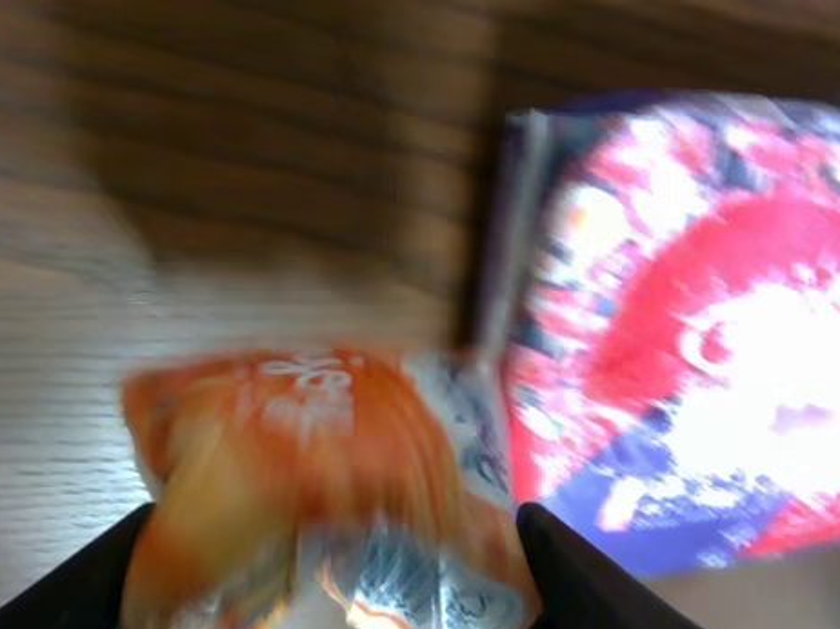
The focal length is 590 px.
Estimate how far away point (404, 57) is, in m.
0.145
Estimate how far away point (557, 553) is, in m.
0.074
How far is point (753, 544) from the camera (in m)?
0.157
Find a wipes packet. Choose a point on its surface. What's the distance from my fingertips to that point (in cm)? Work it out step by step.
Where the fingertips would meet: at (330, 537), depth ≈ 9.5 cm
Wipes packet: at (353, 515), depth ≈ 8.5 cm
Ahead = object depth - fingertip depth = 8.5 - 9.5 = -1.0 cm
Right of the fingertips ≈ 0.3 cm
Down from the fingertips ≈ -0.7 cm
Straight-line distance = sqrt(ahead^2 + right^2 + down^2) = sqrt((-1.0)^2 + 0.3^2 + (-0.7)^2) = 1.3 cm
